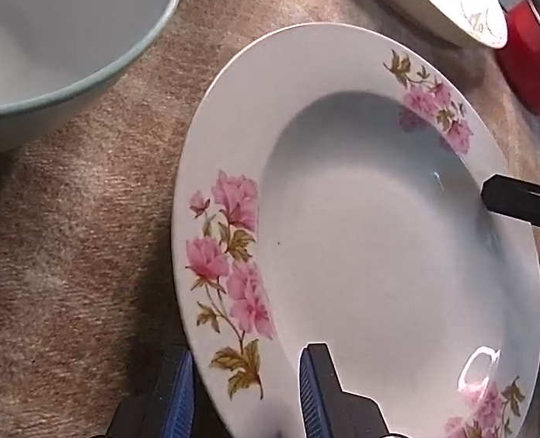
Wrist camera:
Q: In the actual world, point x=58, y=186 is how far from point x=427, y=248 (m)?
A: Close to 0.156m.
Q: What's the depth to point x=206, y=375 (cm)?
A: I'd estimate 11.6cm.
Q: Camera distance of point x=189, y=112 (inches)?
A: Point x=189, y=112 sits about 6.7in away.
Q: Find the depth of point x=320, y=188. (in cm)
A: 18.2cm or so.
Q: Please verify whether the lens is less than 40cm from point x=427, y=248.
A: Yes.
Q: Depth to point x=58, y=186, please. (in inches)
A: It's about 5.4in away.
